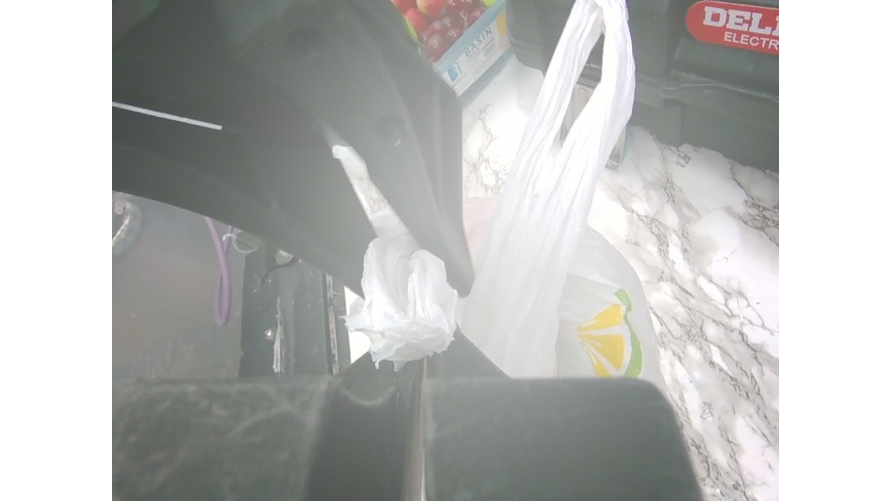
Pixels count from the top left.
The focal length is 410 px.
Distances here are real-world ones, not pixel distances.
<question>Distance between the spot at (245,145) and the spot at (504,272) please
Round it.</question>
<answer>about 10 cm</answer>
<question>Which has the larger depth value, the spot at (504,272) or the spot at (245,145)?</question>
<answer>the spot at (504,272)</answer>
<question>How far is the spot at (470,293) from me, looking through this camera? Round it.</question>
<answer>about 16 cm</answer>
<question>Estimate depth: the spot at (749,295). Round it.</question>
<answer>about 28 cm</answer>
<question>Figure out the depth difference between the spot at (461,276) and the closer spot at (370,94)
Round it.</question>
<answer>about 5 cm</answer>
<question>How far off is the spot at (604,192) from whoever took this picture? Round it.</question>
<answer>about 37 cm</answer>
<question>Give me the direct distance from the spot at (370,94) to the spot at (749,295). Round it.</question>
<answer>about 30 cm</answer>
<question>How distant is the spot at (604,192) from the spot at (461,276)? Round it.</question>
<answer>about 26 cm</answer>
